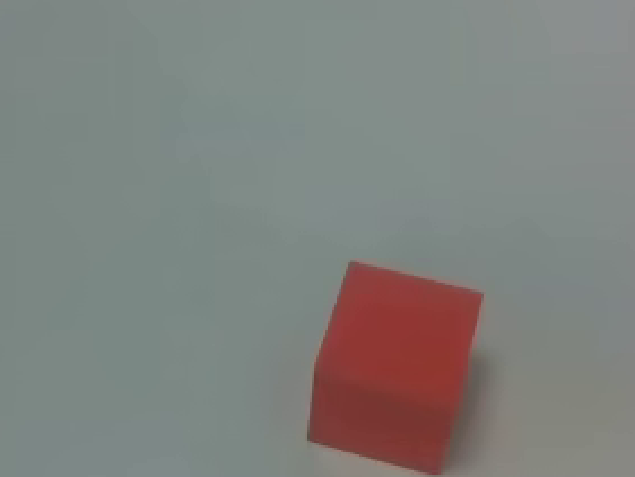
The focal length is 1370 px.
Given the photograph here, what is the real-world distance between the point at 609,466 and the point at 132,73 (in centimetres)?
21.6

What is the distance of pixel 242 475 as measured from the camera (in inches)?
15.25

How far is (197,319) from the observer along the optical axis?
1.388 feet

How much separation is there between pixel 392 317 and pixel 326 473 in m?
0.048

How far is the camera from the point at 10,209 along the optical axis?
448mm

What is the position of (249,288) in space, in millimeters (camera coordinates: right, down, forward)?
(-21, 16, 433)

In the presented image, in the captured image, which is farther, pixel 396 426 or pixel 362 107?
pixel 362 107

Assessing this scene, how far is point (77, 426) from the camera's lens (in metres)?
0.394

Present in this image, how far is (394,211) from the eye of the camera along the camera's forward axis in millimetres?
458

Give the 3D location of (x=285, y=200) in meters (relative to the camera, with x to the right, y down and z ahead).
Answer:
(-0.010, -0.013, 0.459)

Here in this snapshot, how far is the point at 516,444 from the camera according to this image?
402 mm

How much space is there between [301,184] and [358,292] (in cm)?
8.2

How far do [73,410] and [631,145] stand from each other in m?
0.214

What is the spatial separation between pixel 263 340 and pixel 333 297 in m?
0.028

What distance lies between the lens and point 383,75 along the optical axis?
50.2 centimetres

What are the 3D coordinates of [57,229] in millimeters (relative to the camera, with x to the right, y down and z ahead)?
(-84, -3, 443)

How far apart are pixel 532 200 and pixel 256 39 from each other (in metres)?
0.119

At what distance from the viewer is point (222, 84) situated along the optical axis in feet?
1.622

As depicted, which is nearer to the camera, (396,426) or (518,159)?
(396,426)

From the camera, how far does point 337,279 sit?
0.438 m
